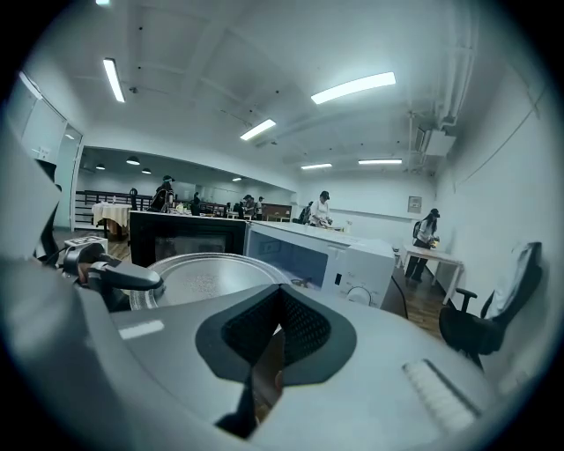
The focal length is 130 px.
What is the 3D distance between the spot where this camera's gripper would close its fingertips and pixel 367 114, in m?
3.727

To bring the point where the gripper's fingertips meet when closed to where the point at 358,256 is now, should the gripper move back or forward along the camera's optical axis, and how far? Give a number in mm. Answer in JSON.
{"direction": "forward", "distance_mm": 102}

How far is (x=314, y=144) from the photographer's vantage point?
4.007m

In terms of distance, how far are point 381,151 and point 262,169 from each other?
4.126 meters

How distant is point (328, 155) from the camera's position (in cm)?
451.9

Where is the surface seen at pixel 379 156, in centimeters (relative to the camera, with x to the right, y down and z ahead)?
(309.0, -212.3, 352.4)

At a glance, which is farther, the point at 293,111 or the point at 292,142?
the point at 292,142

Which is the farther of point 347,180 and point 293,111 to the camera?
point 347,180

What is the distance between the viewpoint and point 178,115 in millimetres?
2544

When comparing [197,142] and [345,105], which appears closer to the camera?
[345,105]

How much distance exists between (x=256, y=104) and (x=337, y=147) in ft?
9.191

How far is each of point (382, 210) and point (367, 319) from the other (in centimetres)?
525.6

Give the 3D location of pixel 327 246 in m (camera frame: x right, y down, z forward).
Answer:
(0.091, 0.051, 0.270)

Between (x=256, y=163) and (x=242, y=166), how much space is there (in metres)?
0.545

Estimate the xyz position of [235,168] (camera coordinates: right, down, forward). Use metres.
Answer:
(-1.620, -1.793, 4.180)

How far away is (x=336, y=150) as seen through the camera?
4050mm

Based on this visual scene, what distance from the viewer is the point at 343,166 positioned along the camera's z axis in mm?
4715

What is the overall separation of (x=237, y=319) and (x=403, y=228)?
5356mm

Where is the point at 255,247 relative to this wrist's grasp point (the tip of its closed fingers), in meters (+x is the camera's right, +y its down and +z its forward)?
(-0.099, 0.041, 0.376)

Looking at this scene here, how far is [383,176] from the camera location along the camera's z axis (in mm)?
3962

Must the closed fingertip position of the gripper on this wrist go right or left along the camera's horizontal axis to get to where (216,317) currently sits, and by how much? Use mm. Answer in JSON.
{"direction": "left", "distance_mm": 28}

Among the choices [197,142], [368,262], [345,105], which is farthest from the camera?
[197,142]

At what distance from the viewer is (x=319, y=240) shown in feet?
0.925

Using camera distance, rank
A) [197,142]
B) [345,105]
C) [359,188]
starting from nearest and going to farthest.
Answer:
[345,105] → [197,142] → [359,188]

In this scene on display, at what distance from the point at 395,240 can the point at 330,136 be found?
13.065 feet

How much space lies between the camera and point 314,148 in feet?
14.005

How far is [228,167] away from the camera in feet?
13.197
